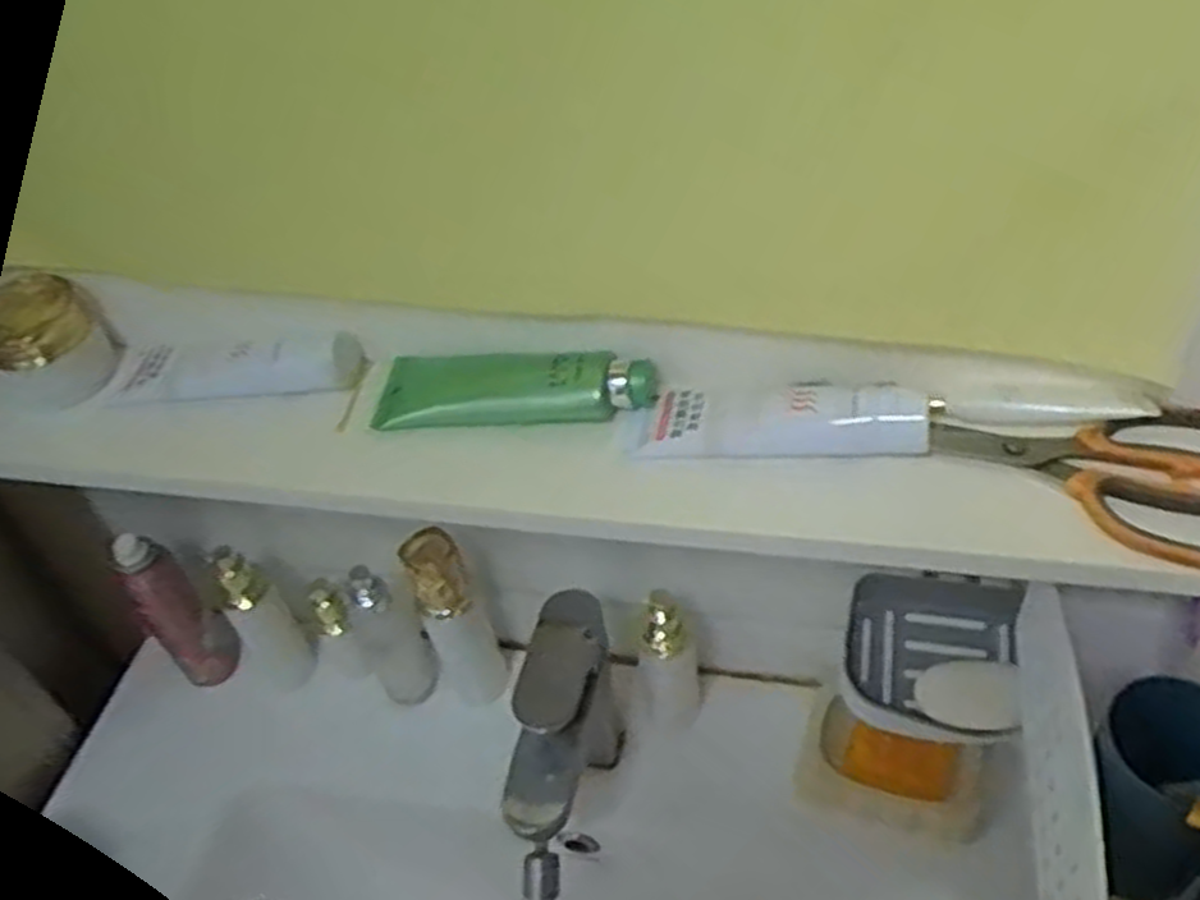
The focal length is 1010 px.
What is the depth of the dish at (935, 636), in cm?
64.4
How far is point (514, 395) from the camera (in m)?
0.55
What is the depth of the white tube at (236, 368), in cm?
60.0
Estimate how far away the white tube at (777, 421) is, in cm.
52.2
